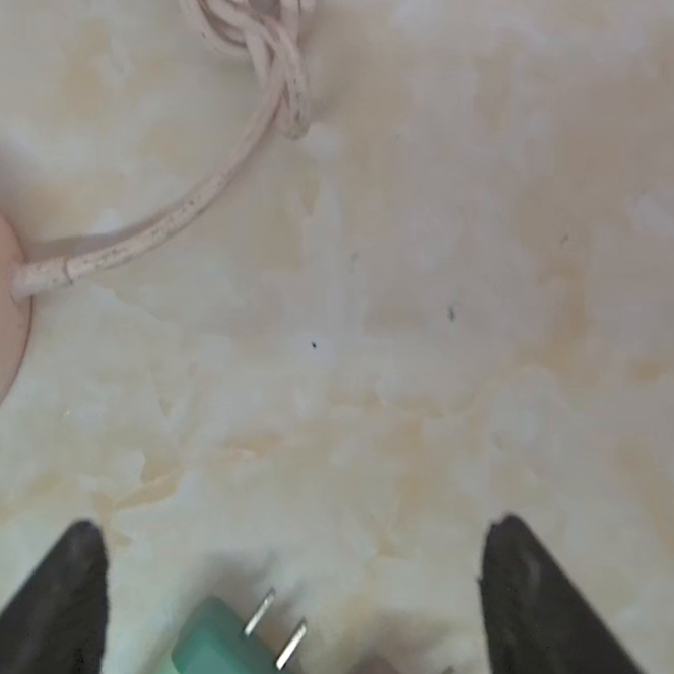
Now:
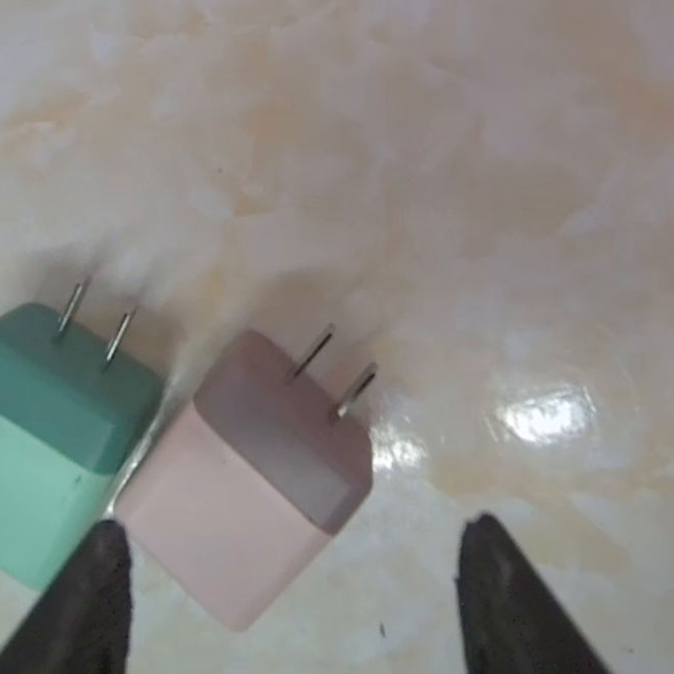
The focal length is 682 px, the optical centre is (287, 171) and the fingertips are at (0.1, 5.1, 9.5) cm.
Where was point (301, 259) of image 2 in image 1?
[422, 602]
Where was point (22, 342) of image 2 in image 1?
[227, 638]
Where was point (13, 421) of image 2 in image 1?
out of view
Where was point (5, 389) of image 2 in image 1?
out of view
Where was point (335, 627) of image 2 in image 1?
out of view
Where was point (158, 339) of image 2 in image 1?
[303, 646]
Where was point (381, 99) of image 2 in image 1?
[495, 489]
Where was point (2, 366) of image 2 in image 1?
[212, 657]
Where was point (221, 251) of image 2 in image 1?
[363, 582]
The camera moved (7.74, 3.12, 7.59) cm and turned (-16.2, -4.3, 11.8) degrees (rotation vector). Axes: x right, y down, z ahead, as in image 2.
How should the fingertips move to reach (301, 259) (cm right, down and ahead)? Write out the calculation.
Same point in image 1: (422, 602)
Lens distortion: small
With the camera's turn undone = (422, 602) rotated by (16.2, 4.3, -11.8) degrees = (516, 338)
Disparity in x = 516 - 301 = 215 px
Pixels from centre = 516 - 287 = 229 px
Depth = (focal length * move right - pixels from centre * move ahead) / disparity = (682 * 7.74 - 229 * 7.59) / 215 = (5278.68 - 1738.11) / 215 = 3540.57 / 215 = 16.5 cm
Right of the camera = (x - centre x) * depth / focal length = (301 - 287) * 16.5 / 682 = 0.3 cm
Down from the camera = (y - centre y) * depth / focal length = (259 - 171) * 16.5 / 682 = 2.1 cm
Offset = (right, down, depth) - fingertips = (0.3, 2.1, 16.5) - (0.1, 5.1, 9.5) = (0.2, -3.0, 7.0) cm
If I closed now, would that point be between the fingertips? no
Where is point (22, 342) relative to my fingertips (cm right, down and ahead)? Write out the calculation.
Same point in image 1: (227, 638)
Lens distortion: small
With the camera's turn undone = (227, 638) rotated by (16.2, 4.3, -11.8) degrees = (349, 394)
Disparity in x = 349 - 22 = 327 px
Pixels from centre = 349 - 287 = 62 px
Depth = (focal length * move right - pixels from centre * move ahead) / disparity = (682 * 7.74 - 62 * 7.59) / 327 = (5278.68 - 470.58) / 327 = 4808.1 / 327 = 14.7 cm
Right of the camera: about -5.7 cm
Down from the camera: about 3.4 cm
Offset = (right, down, depth) - fingertips = (-5.7, 3.4, 14.7) - (0.1, 5.1, 9.5) = (-5.8, -1.7, 5.2) cm
If I closed now, would that point be between the fingertips? no
